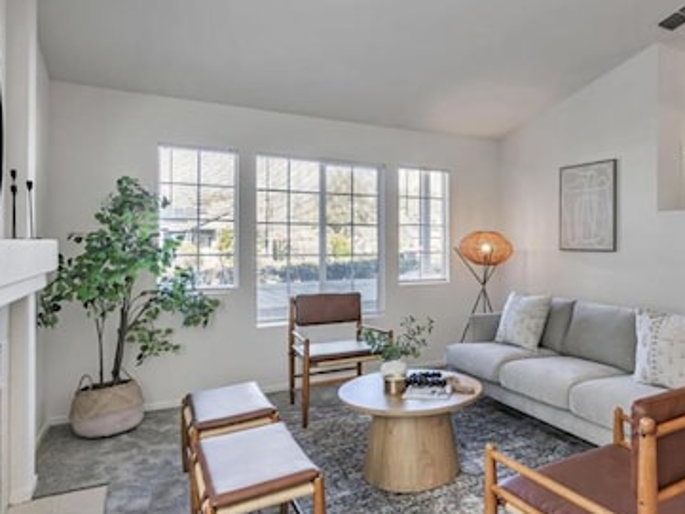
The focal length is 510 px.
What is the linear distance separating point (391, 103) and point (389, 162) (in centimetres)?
69

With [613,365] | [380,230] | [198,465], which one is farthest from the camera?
[380,230]

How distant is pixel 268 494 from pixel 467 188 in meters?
4.24

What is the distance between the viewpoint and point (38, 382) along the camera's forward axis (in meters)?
3.92

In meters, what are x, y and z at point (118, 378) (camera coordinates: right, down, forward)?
(-1.55, 0.88, 4.12)

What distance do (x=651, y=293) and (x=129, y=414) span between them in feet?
13.2

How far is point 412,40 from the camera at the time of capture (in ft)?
12.1

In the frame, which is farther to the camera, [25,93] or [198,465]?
[25,93]

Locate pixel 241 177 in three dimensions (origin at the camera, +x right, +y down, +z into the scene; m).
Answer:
(-0.80, -0.68, 4.67)

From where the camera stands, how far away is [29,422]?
9.99ft

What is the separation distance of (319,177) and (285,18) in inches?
67.7

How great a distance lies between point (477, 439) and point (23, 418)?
2556 millimetres

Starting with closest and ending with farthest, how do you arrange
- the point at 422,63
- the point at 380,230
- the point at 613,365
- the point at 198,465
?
the point at 198,465
the point at 613,365
the point at 422,63
the point at 380,230

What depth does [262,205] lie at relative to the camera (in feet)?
15.6

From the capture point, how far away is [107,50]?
3.81 m

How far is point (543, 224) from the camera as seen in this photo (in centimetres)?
489

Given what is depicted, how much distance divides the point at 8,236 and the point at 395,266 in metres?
3.17

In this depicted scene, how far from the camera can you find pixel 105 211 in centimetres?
406

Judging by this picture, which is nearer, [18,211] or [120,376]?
[18,211]

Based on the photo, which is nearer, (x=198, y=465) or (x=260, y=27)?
(x=198, y=465)

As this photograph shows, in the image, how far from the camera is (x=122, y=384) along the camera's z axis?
3979 millimetres

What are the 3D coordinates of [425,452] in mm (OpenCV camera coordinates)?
(472, 1058, 2716)

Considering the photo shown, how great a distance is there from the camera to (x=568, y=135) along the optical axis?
14.9 feet
